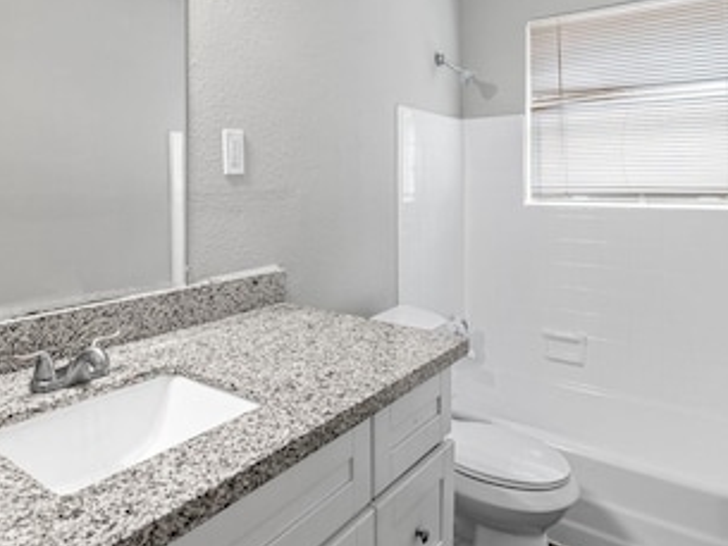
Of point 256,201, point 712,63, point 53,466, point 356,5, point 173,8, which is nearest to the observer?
point 53,466

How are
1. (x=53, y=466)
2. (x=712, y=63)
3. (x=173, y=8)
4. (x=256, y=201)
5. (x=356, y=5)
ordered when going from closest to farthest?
(x=53, y=466) < (x=173, y=8) < (x=256, y=201) < (x=356, y=5) < (x=712, y=63)

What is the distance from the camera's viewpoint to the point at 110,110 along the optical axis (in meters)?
1.17

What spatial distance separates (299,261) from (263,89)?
0.55m

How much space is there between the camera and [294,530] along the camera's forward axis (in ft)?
3.05

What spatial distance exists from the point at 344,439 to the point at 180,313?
55cm

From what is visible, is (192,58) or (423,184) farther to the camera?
(423,184)

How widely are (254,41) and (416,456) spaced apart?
1140mm

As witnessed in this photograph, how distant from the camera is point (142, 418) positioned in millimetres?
1064

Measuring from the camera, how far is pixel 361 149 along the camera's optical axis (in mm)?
2129

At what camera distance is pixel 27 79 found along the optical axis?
0.99 metres

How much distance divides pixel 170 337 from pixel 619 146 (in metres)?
2.24

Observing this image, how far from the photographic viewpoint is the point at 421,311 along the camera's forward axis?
2.34 metres

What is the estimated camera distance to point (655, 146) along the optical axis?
270 cm

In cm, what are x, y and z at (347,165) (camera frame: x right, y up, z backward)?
(-8, 39, -204)

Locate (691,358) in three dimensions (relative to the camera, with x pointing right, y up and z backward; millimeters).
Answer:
(1235, -302, -2689)

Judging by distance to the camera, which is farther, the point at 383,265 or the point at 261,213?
the point at 383,265

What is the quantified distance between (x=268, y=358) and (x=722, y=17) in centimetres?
241

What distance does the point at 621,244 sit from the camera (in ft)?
9.03

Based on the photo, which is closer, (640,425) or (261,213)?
(261,213)

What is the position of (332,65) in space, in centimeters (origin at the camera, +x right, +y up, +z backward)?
(-12, 72, -191)

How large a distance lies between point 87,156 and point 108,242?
0.65ft

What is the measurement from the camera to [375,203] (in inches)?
88.2
